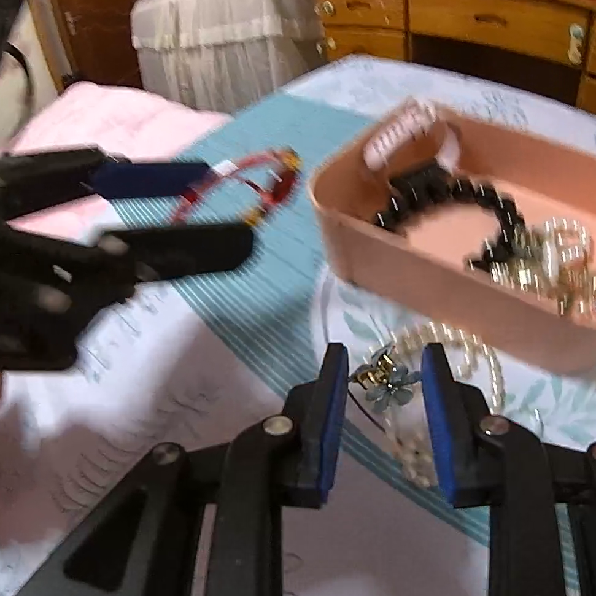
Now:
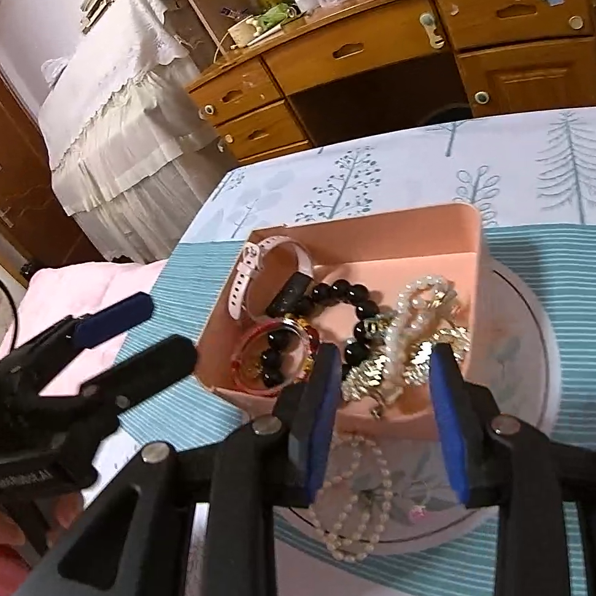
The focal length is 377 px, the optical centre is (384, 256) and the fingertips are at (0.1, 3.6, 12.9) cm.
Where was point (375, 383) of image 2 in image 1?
[528, 286]
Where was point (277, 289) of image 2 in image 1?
[409, 164]
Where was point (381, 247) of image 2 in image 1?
[536, 177]
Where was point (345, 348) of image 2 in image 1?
[484, 245]
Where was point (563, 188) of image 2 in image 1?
out of view
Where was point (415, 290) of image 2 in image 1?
[560, 228]
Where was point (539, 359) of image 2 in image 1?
out of view
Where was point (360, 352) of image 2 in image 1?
[503, 256]
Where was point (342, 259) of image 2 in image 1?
[489, 171]
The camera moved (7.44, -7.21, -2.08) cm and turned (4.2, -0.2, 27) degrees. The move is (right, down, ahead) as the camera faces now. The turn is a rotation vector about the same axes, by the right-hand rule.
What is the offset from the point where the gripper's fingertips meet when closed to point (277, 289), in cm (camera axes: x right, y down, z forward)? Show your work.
In image 1: (409, 164)
Lens distortion: small
With the camera's turn undone = (409, 164) rotated by (-4.2, 0.2, -27) degrees = (372, 190)
Disparity in y = 190 − 289 = -99 px
Pixels from centre = 190 − 256 = -66 px
Depth = (focal length × move down − pixels from centre × move ahead) ÷ disparity = (377 × (-7.21) − (-66) × (-2.08)) ÷ (-99) = (-2718.17 − 137.28) ÷ (-99) = -2855.45 ÷ (-99) = 28.8 cm
Right of the camera ≈ -8.5 cm
Down from the camera ≈ 2.6 cm
From the fingertips = (right, down, depth) − fingertips = (-8.5, 2.6, 28.8) − (0.1, 3.6, 12.9) = (-8.6, -1.0, 15.9) cm
Between the fingers? no
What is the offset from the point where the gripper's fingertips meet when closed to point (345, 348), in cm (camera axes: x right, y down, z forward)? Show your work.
In image 1: (484, 245)
Lens distortion: small
With the camera's turn undone = (484, 245) rotated by (-4.2, 0.2, -27) degrees = (475, 227)
Disparity in x = 475 − 345 = 130 px
Pixels from centre = 475 − 384 = 91 px
Depth = (focal length × move right − pixels from centre × move ahead) ÷ disparity = (377 × 7.44 − 91 × (-2.08)) ÷ 130 = (2804.88 − (-189.28)) ÷ 130 = 2994.16 ÷ 130 = 23.0 cm
Right of the camera ≈ -2.4 cm
Down from the camera ≈ 5.8 cm
From the fingertips = (right, down, depth) − fingertips = (-2.4, 5.8, 23.0) − (0.1, 3.6, 12.9) = (-2.5, 2.2, 10.1) cm
Between the fingers? no
